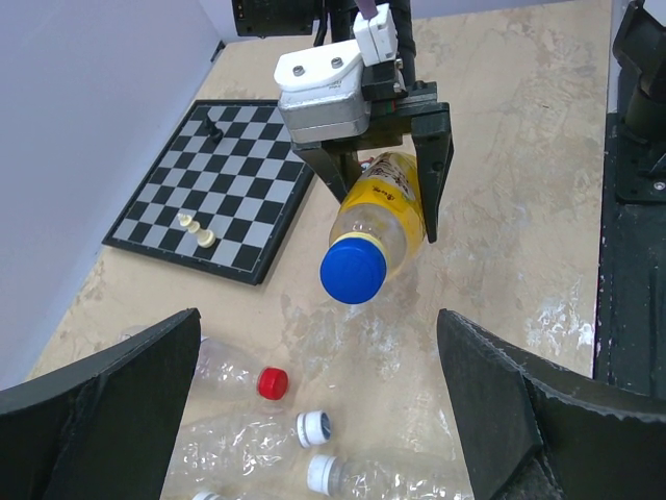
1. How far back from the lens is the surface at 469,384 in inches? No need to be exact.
4 inches
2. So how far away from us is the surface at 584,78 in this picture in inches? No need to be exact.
20 inches
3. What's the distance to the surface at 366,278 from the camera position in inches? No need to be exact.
8 inches
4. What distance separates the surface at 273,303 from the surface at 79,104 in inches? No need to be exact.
18 inches
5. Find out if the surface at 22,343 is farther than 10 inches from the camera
yes
